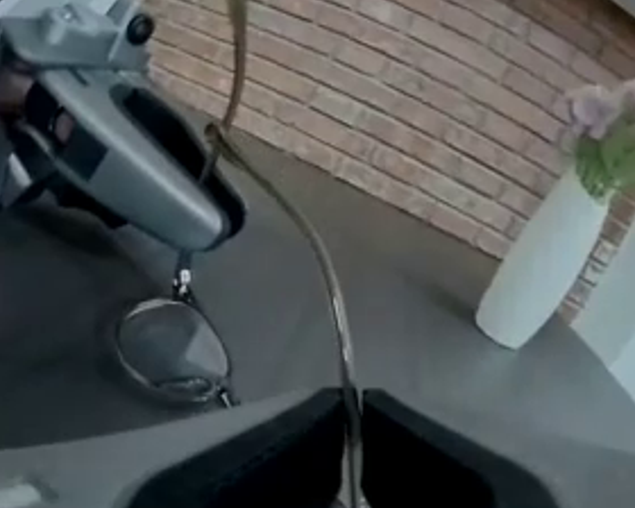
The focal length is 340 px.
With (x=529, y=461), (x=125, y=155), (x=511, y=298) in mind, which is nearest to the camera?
(x=125, y=155)

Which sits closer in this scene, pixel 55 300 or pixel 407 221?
pixel 55 300

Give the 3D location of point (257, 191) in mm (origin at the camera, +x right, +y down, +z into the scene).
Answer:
(-79, -80, 439)

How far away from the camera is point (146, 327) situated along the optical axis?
0.581ft

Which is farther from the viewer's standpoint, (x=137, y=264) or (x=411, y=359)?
(x=411, y=359)

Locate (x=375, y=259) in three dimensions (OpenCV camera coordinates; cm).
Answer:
(7.0, 0.8, 40.9)

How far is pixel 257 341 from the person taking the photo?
0.203 m

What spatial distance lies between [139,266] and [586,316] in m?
0.961

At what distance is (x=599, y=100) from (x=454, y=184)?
1.642 ft

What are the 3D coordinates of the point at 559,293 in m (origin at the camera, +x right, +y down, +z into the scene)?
(0.243, 0.046, 0.299)

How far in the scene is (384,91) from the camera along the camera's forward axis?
697 millimetres

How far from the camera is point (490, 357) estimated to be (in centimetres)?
30.4

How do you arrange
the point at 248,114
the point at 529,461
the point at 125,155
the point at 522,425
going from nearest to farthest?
the point at 125,155 → the point at 529,461 → the point at 522,425 → the point at 248,114

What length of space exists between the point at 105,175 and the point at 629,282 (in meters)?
0.954

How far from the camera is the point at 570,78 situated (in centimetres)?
59.4

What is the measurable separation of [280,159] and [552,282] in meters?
0.553

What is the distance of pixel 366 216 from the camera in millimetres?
579

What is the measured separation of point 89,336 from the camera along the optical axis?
15.5cm

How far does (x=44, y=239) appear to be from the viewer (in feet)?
0.626

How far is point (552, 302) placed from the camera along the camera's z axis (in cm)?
30.4

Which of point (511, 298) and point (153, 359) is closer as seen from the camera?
point (153, 359)

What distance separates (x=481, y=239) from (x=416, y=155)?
10.09 inches

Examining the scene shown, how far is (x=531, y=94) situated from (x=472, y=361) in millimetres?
666
